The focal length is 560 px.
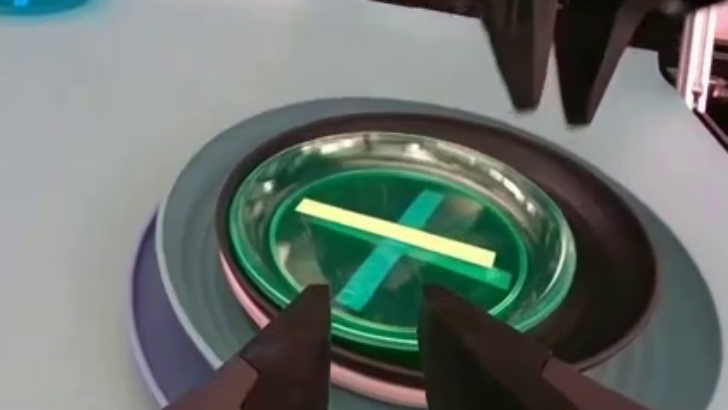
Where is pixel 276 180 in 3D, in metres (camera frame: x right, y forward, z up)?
(-0.045, 0.283, 0.013)

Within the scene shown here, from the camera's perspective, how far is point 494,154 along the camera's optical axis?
0.310 m

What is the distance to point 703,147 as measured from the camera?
461mm

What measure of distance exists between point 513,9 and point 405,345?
148 mm

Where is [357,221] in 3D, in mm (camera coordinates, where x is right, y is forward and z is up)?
(-4, 274, -8)

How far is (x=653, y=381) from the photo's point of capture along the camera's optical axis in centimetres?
20.8

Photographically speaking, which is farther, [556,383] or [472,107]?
[472,107]

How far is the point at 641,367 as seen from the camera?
0.695 feet

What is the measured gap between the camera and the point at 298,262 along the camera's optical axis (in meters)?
0.248

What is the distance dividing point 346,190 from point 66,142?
18.1 centimetres

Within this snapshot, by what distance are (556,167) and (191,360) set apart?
20.7 cm

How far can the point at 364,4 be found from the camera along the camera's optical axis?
59.5 cm

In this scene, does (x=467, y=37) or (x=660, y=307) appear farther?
(x=467, y=37)

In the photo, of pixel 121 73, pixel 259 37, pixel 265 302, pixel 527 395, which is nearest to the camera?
pixel 527 395

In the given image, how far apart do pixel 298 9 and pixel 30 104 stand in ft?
0.944

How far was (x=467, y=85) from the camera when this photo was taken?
47.8 cm

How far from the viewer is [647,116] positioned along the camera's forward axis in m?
0.488

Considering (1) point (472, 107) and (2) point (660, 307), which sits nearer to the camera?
(2) point (660, 307)

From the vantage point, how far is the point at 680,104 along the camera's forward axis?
0.523m

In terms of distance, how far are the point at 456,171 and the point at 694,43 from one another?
15.10 inches

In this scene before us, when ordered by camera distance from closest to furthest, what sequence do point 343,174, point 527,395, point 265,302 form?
point 527,395 < point 265,302 < point 343,174

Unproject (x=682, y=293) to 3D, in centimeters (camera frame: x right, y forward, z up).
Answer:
(13.6, 24.8, -3.8)

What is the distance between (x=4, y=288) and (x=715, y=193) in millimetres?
440
